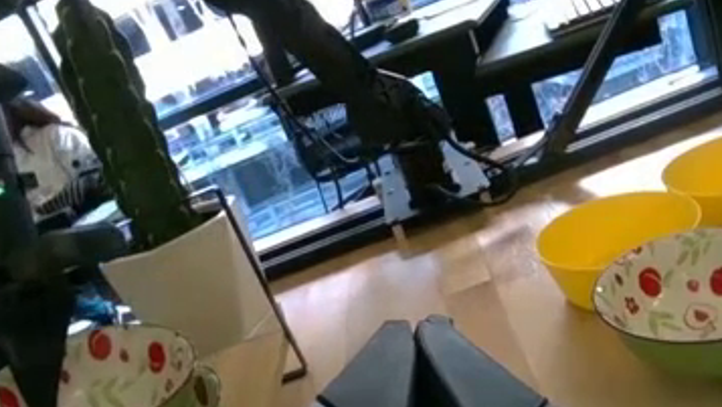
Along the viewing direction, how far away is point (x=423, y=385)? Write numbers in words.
Eighty-five millimetres
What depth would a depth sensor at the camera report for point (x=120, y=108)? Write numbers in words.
Five hundred sixty-seven millimetres
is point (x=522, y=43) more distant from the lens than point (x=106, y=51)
Yes
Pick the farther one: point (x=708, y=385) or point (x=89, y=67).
Point (x=89, y=67)
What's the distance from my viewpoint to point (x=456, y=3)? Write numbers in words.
One thousand four hundred sixty-four millimetres
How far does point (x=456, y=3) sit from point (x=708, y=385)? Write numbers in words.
One thousand two hundred twenty-four millimetres
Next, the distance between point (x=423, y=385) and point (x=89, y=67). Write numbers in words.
Five hundred thirty-nine millimetres
